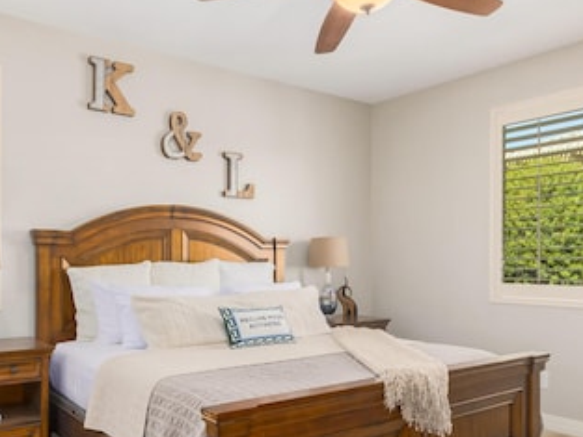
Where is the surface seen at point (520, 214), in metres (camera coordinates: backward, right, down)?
(-4.46, 1.70, -0.02)

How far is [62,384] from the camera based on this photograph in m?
3.10

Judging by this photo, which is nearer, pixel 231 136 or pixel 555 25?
pixel 555 25

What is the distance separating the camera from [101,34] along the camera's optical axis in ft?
12.5

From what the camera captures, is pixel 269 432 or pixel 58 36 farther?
pixel 58 36

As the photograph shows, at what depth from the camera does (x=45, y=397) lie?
9.72ft

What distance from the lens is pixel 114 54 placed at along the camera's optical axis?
393 centimetres

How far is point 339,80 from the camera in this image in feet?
16.0

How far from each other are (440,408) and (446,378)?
0.14 metres

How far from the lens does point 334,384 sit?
225cm

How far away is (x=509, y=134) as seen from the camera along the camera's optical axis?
15.0ft

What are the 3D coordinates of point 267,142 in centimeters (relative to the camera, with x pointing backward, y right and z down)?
(-478, -21, -62)

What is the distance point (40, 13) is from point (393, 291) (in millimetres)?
3606

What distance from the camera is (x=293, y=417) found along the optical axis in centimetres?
195

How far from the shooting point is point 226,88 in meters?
4.53

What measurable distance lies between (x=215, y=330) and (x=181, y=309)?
22cm

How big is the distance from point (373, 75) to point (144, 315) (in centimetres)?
278

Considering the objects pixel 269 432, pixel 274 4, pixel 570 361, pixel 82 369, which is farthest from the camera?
pixel 570 361

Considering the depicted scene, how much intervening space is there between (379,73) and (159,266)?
234 centimetres

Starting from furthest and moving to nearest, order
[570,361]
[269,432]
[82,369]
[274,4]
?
1. [570,361]
2. [274,4]
3. [82,369]
4. [269,432]

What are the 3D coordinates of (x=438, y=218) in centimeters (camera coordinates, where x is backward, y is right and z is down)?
(-498, 123, 1)

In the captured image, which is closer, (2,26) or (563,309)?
(2,26)

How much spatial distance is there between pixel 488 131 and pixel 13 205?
3511mm
